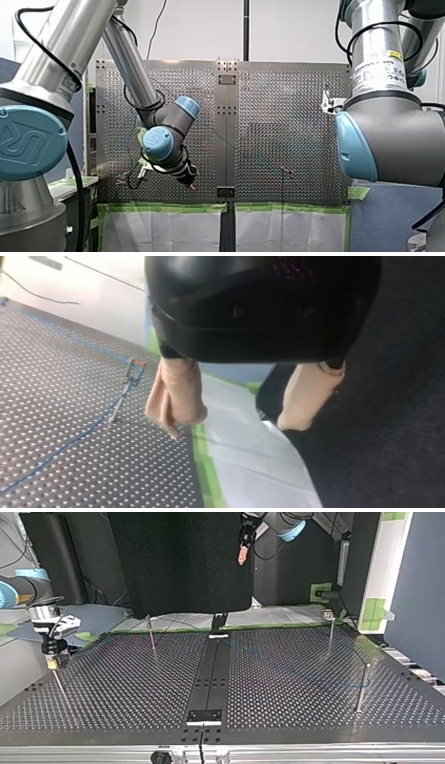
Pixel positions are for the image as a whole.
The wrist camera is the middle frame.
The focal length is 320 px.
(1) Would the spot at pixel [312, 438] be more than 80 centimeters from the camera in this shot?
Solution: Yep.
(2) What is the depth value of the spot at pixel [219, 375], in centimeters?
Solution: Roughly 118 centimeters.
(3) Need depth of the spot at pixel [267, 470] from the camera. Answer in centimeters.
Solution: Somewhere near 86 centimeters.
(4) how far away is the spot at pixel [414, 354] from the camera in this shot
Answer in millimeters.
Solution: The camera is 732 millimeters from the spot at pixel [414, 354].
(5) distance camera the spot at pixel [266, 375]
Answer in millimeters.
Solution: Depth: 1377 millimeters.
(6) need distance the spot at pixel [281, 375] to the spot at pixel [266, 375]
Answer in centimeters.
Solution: About 27 centimeters, straight-line.
